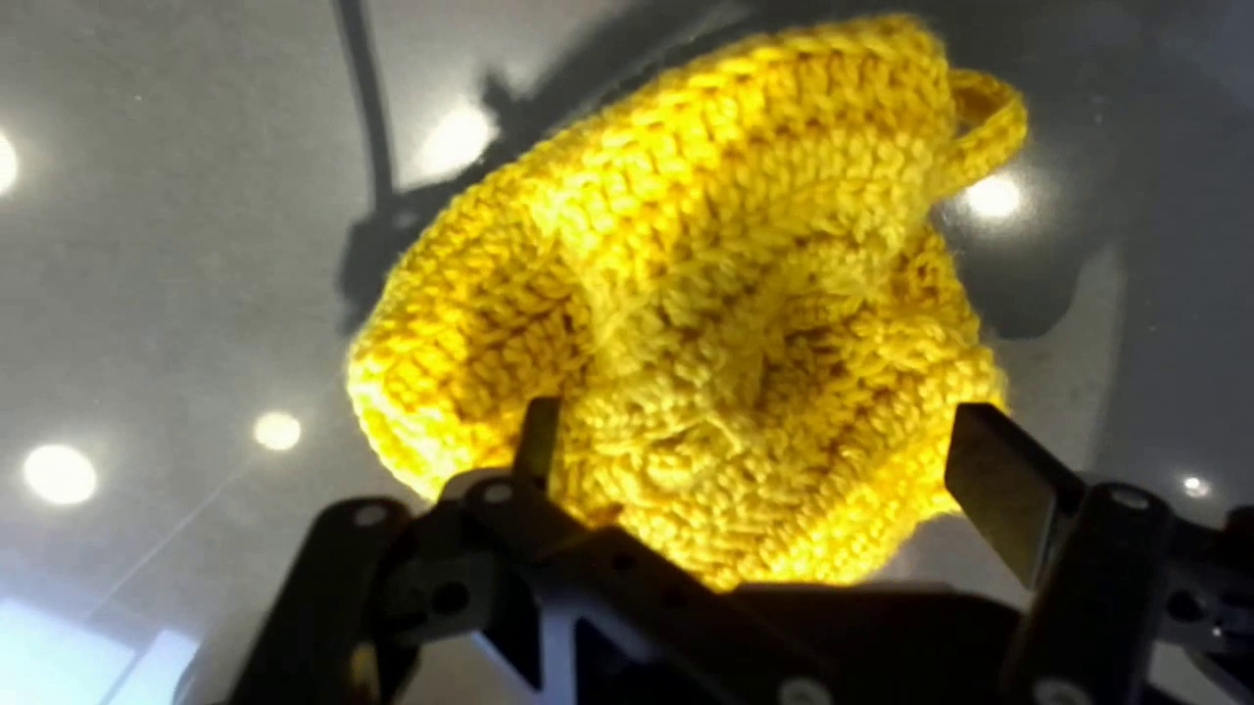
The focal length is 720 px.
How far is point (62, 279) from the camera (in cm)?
20.7
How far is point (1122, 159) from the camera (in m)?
0.204
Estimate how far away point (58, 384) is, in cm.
21.9
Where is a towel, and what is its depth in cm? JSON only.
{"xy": [725, 293], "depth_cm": 16.2}
